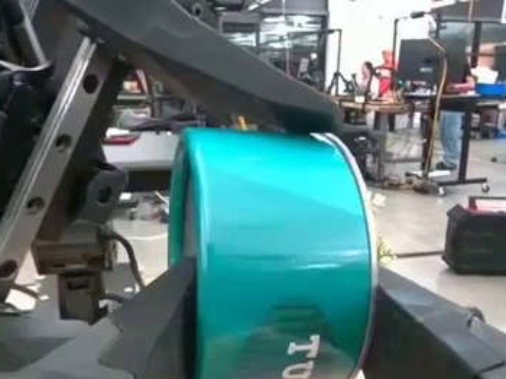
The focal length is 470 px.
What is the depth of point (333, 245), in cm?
8.9
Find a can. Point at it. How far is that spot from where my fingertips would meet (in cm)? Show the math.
Where the fingertips would meet: pixel (280, 275), depth: about 10.9 cm
Can: pixel (273, 278), depth: about 8.6 cm
Forward = object depth - fingertip depth = 8.6 - 10.9 = -2.3 cm
Right of the fingertips: about -0.3 cm
Down from the fingertips: about -0.3 cm
Total distance = sqrt(forward^2 + right^2 + down^2) = sqrt((-2.3)^2 + (-0.3)^2 + (-0.3)^2) = 2.3 cm
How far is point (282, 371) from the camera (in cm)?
9.1
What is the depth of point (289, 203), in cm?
9.0
